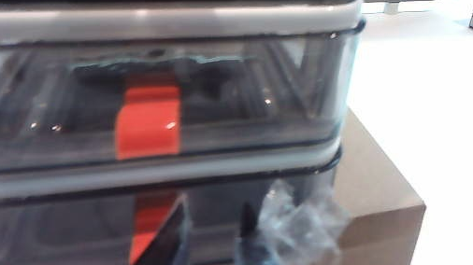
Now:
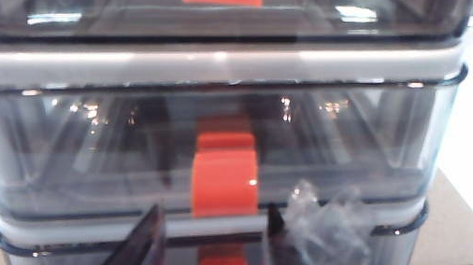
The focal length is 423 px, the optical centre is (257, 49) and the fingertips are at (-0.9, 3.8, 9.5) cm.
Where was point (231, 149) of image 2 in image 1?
[156, 100]
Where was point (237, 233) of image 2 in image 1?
[167, 181]
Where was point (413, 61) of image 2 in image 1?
[314, 14]
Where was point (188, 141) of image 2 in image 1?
[119, 98]
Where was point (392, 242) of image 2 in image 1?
[312, 180]
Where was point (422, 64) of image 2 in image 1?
[321, 17]
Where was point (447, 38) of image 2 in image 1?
out of view
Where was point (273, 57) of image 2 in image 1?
[190, 13]
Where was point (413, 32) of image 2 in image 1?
out of view
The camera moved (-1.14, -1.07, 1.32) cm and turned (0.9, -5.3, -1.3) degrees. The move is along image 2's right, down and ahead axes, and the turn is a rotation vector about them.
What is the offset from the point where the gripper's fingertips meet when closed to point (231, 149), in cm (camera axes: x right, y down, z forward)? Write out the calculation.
In image 1: (156, 100)
Lens distortion: small
With the camera's turn undone = (156, 100) rotated by (-0.9, 5.3, 1.3) degrees = (195, 104)
Disparity in y = 104 - 149 = -45 px
Pixels from centre = 104 - 49 = 55 px
Depth = (focal length × move down - pixels from centre × move ahead) / disparity = (423 × (-1.07) - 55 × 1.32) / (-45) = (-452.61 - 72.6) / (-45) = -525.21 / (-45) = 11.7 cm
Right of the camera = (x - centre x) × depth / focal length = (231 - 257) × 11.7 / 423 = -0.7 cm
Down from the camera = (y - centre y) × depth / focal length = (149 - 49) × 11.7 / 423 = 2.8 cm
Offset = (right, down, depth) - fingertips = (-0.7, 2.8, 11.7) - (-0.9, 3.8, 9.5) = (0.2, -1.0, 2.2) cm
Is that point where the fingertips would close? no
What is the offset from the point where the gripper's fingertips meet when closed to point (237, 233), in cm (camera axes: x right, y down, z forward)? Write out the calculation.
In image 1: (167, 181)
Lens distortion: small
With the camera's turn undone = (167, 181) rotated by (-0.9, 5.3, 1.3) degrees = (204, 185)
Disparity in y = 185 - 233 = -48 px
Pixels from centre = 185 - 49 = 136 px
Depth = (focal length × move down - pixels from centre × move ahead) / disparity = (423 × (-1.07) - 136 × 1.32) / (-48) = (-452.61 - 179.52) / (-48) = -632.13 / (-48) = 13.2 cm
Right of the camera = (x - centre x) × depth / focal length = (237 - 257) × 13.2 / 423 = -0.6 cm
Down from the camera = (y - centre y) × depth / focal length = (233 - 49) × 13.2 / 423 = 5.7 cm
Offset = (right, down, depth) - fingertips = (-0.6, 5.7, 13.2) - (-0.9, 3.8, 9.5) = (0.3, 1.9, 3.7) cm
Is that point where the fingertips would close? no
